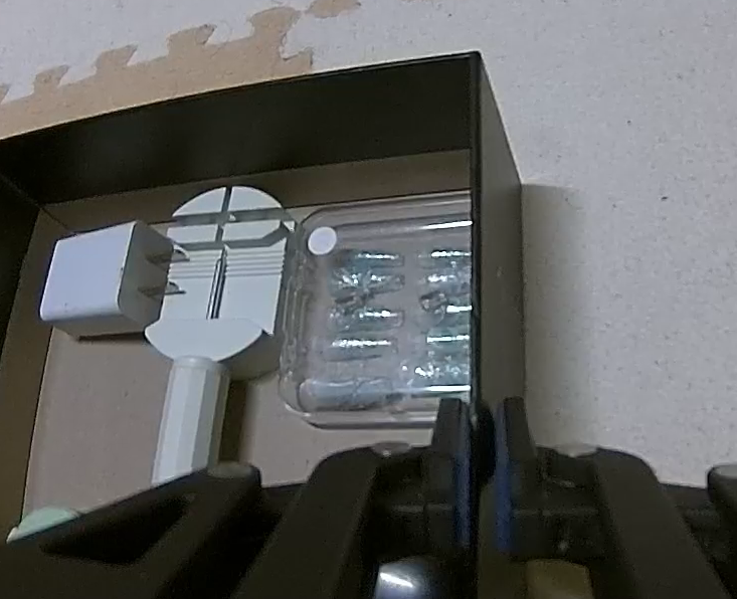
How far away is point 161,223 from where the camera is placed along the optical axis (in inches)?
10.70

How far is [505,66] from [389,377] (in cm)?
12.9

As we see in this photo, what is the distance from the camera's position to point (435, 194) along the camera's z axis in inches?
9.64

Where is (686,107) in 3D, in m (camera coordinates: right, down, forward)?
(0.112, -0.068, 0.242)

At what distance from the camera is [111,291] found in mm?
256

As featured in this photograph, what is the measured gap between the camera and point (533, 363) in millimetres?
228

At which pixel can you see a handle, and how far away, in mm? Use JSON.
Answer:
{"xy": [190, 419], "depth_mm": 231}

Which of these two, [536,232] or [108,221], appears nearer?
[536,232]

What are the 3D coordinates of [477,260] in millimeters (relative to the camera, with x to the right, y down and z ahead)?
(24, -8, 163)

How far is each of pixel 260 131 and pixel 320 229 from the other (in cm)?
3.8

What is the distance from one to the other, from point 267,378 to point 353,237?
0.06 metres

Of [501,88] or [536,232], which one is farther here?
[501,88]

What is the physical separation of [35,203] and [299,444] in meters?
0.15

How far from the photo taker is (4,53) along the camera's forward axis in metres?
0.41

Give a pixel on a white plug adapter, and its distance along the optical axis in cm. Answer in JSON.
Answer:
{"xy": [96, 289], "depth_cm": 26.0}

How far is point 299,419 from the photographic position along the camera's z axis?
24.4 centimetres

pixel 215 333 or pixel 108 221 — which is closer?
pixel 215 333

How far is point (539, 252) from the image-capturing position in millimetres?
241

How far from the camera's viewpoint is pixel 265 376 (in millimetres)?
254
